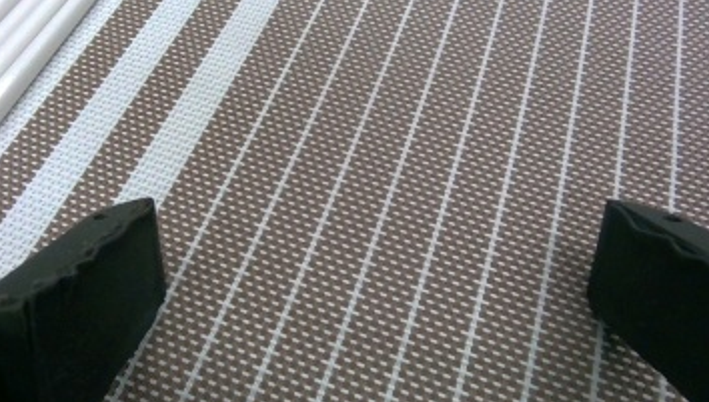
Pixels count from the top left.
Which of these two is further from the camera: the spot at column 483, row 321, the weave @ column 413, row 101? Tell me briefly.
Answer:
Looks like the weave @ column 413, row 101.
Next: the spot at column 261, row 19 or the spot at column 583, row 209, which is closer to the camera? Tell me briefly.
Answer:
The spot at column 583, row 209 is the nearer one.
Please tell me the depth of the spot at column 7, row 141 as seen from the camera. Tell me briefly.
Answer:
Roughly 107 millimetres from the viewpoint.
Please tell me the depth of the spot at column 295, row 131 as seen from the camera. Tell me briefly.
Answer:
About 110 millimetres.
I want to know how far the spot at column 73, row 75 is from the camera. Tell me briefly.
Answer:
Roughly 115 millimetres from the viewpoint.
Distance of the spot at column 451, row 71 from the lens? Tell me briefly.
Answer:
119 millimetres, roughly.
